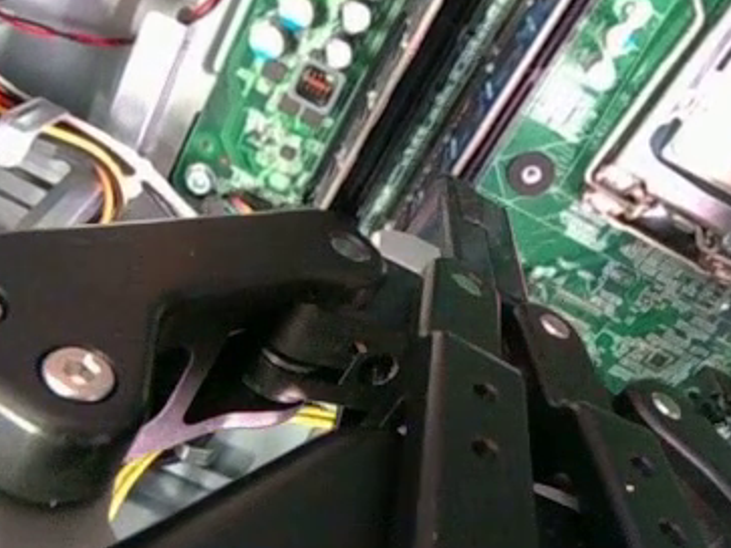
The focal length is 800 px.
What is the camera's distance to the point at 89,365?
7.7 cm

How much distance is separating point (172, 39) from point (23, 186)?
6.2cm

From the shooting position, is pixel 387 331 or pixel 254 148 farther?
pixel 254 148

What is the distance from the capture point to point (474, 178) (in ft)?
0.670

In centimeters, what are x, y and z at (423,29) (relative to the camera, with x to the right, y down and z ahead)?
(1.2, -5.2, 16.8)

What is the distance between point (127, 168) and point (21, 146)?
1.07 inches

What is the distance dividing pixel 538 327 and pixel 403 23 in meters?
0.080

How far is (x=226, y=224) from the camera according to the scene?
109 millimetres

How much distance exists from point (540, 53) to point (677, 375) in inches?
4.19

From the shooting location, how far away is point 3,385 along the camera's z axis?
2.77 inches

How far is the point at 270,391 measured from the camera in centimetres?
11.3

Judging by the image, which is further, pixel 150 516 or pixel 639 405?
pixel 150 516

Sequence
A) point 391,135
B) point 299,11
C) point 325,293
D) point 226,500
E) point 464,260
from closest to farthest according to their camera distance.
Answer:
1. point 226,500
2. point 325,293
3. point 464,260
4. point 299,11
5. point 391,135

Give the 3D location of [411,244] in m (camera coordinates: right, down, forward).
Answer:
(0.008, -0.005, 0.145)

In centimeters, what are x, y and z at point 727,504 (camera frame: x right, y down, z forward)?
(4.9, 3.1, 10.5)

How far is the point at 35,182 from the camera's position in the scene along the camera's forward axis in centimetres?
22.0

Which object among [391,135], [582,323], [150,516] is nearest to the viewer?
[391,135]

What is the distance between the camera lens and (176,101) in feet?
0.687

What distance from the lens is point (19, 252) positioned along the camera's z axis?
8.6cm

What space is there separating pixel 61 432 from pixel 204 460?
0.695 ft

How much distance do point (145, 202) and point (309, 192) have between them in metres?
0.049

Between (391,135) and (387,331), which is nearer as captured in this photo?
(387,331)

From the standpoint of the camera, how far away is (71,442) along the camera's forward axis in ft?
0.230
